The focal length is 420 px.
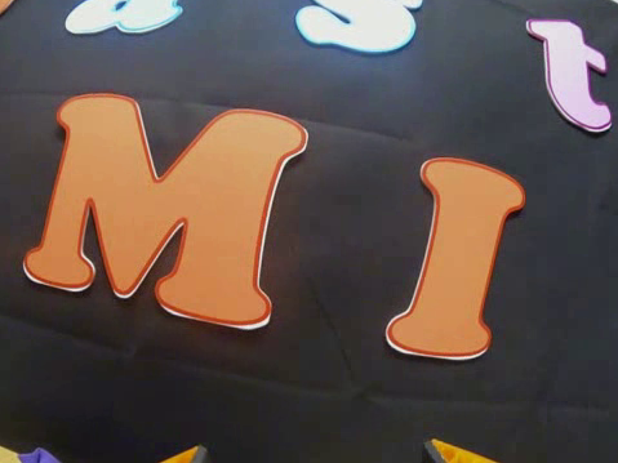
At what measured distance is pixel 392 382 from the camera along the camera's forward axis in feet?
1.057

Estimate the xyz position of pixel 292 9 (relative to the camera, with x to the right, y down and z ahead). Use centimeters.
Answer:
(-1.4, -23.3, 33.1)

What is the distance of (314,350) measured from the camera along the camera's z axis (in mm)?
322

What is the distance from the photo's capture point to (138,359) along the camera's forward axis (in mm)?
303

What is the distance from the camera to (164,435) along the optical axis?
0.303m

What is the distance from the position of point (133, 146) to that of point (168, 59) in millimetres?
95

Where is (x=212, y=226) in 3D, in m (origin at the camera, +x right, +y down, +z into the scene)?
(-0.075, -0.005, 0.314)

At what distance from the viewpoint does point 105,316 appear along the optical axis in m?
0.301

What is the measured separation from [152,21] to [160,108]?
0.110 m

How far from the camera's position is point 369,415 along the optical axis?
12.83 inches

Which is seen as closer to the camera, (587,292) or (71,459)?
(71,459)

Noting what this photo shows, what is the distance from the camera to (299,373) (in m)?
0.323

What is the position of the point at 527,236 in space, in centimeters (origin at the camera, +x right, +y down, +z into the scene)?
(18.7, 0.1, 32.0)

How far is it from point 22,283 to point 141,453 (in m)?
0.199

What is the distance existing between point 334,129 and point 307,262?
123 millimetres

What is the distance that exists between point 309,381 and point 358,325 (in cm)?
6.8

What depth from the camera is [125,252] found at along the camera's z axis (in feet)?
0.988

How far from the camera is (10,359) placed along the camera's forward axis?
0.873ft

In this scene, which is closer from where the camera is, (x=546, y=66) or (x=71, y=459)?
(x=71, y=459)

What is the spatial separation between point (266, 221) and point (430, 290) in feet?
0.473
